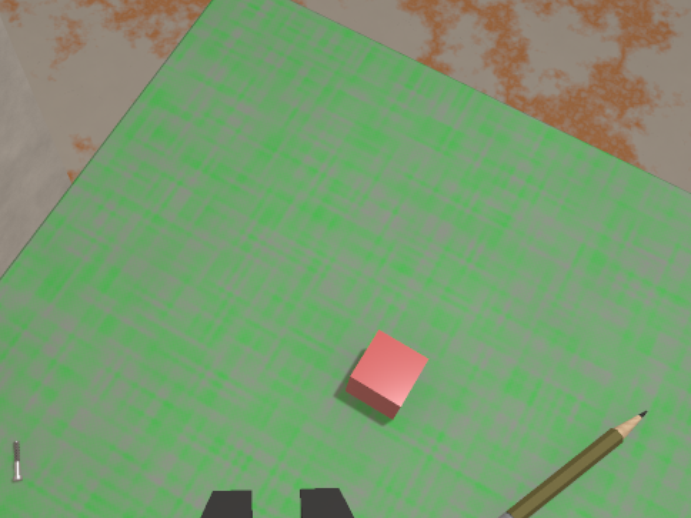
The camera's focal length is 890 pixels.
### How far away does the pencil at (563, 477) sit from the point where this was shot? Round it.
0.45 meters.

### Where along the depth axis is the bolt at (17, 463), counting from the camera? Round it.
0.43 meters.

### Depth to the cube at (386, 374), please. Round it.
0.44 meters.

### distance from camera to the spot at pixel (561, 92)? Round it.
1.50 meters.

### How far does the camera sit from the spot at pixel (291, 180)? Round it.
0.51 meters.

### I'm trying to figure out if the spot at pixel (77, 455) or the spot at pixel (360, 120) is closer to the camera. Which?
The spot at pixel (77, 455).

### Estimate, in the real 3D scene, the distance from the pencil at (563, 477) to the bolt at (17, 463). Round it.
0.27 meters.

